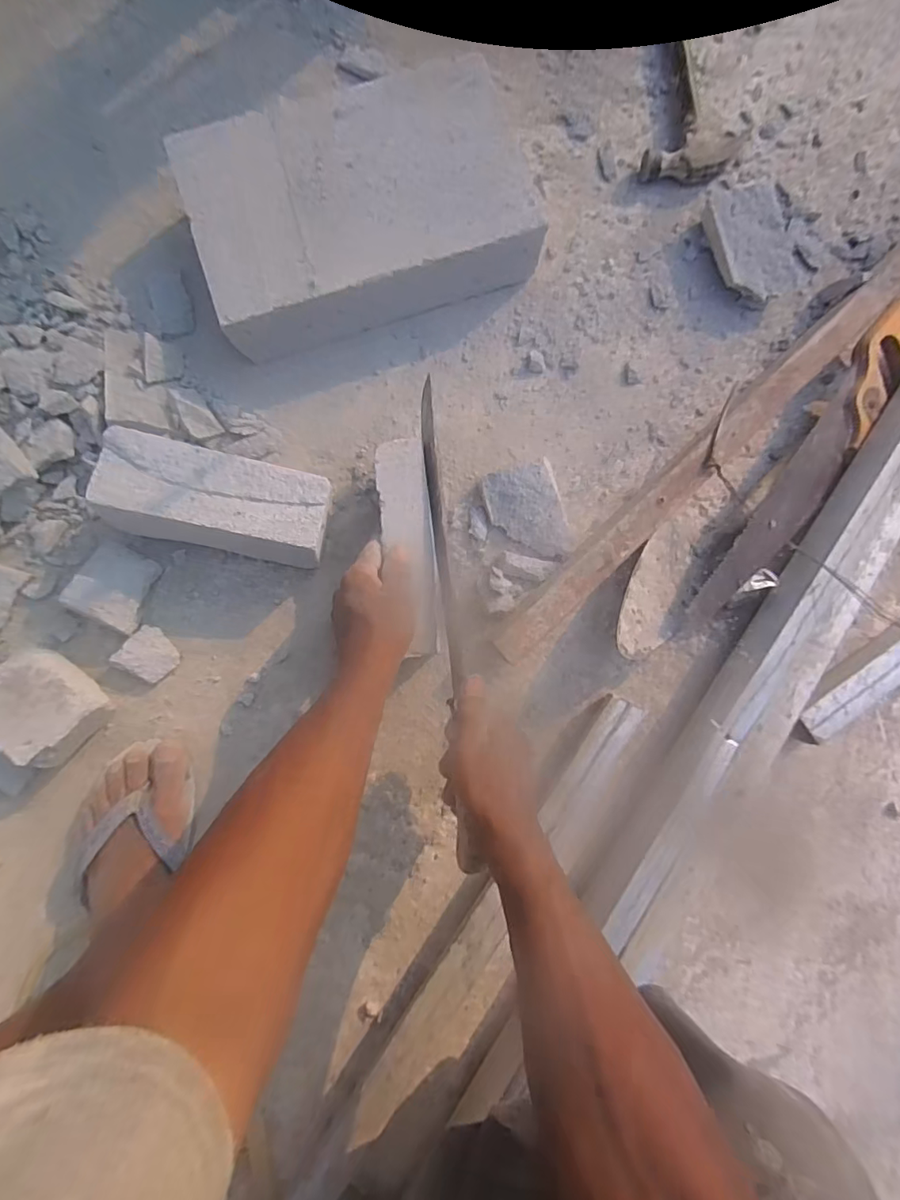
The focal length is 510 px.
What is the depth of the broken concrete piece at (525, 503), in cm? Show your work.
Opposite edges: (525, 463), (552, 560)
Physical size ≈ 10.5 cm
Size in the image = sqrt((552 - 525)^2 + (560 - 463)^2) = 101 px
Distance = focal length * physical size / size in the image = 510 * 10.5 / 101 = 53.0 cm
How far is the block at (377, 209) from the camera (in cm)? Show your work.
Opposite edges: (196, 255), (523, 154)
Physical size ≈ 35.2 cm
Size in the image = sqrt((523 - 196)^2 + (255 - 154)^2) = 342 px
Distance = focal length * physical size / size in the image = 510 * 35.2 / 342 = 52.5 cm
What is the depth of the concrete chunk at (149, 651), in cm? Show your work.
Opposite edges: (118, 670), (160, 629)
Physical size ≈ 5.8 cm
Size in the image = sqrt((160 - 118)^2 + (670 - 629)^2) = 59 px
Distance = focal length * physical size / size in the image = 510 * 5.8 / 59 = 50.1 cm
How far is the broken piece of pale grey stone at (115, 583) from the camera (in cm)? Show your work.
Opposite edges: (60, 592), (138, 627)
Physical size ≈ 8.3 cm
Size in the image = sqrt((138 - 60)^2 + (627 - 592)^2) = 85 px
Distance = focal length * physical size / size in the image = 510 * 8.3 / 85 = 49.8 cm
